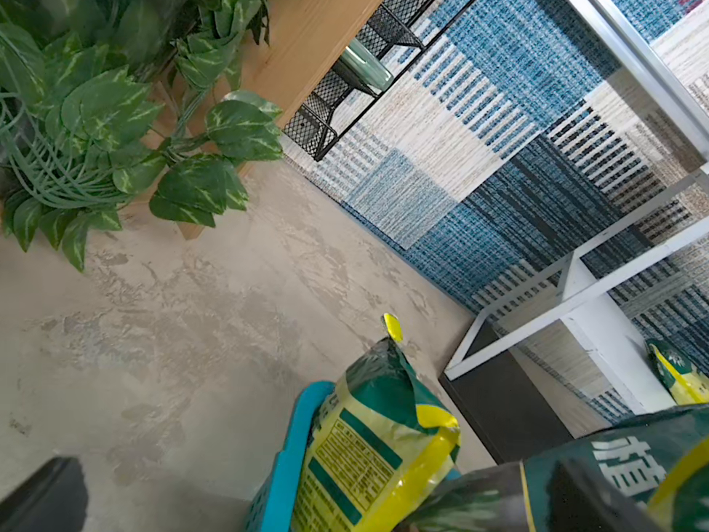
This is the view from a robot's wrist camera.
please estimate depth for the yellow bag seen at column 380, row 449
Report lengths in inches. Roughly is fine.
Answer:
about 10 inches
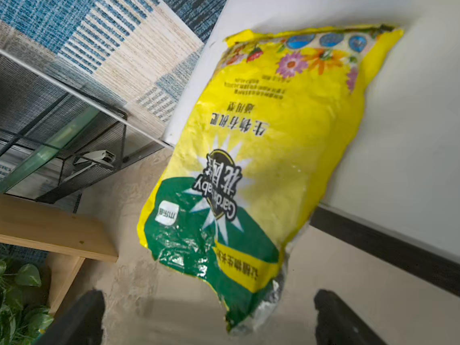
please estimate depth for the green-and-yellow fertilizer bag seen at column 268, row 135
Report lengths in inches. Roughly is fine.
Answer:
about 5 inches
